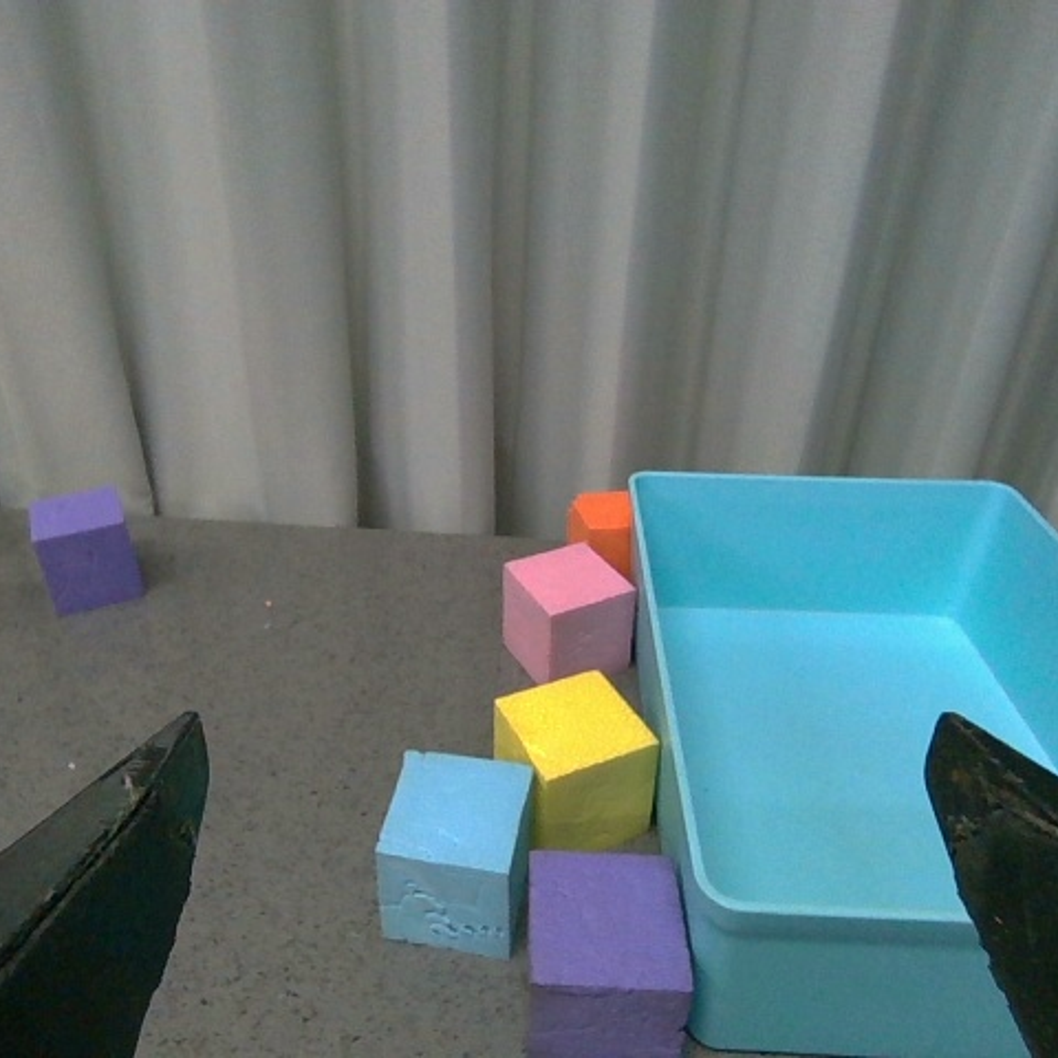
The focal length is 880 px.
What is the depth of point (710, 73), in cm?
58.0
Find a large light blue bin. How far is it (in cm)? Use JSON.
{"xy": [821, 616], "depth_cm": 59.9}
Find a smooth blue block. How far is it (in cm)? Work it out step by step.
Pixel: (455, 843)
Opposite edges: (443, 947), (464, 756)
Apparent size = sqrt((464 - 443)^2 + (947 - 756)^2) = 192 px
True size: about 8.3 cm
Depth = focal length * true size / apparent size = 880 * 8.3 / 192 = 38.0 cm
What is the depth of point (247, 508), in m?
0.722
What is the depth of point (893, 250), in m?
0.635
